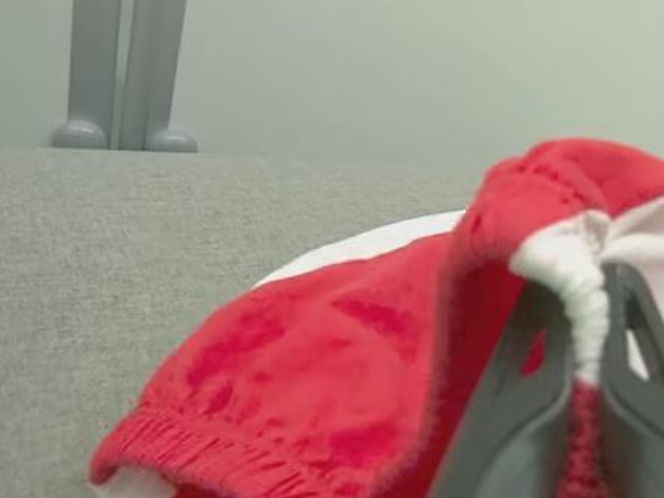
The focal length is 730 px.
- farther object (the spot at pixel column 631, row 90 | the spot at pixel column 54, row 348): spot at pixel column 631, row 90
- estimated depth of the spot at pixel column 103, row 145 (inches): 28
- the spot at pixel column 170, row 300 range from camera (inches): 12
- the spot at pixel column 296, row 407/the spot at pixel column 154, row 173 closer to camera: spot at pixel column 296, row 407
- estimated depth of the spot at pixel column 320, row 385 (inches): 9
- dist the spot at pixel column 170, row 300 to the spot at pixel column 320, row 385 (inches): 4
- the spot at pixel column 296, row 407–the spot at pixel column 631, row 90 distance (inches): 31
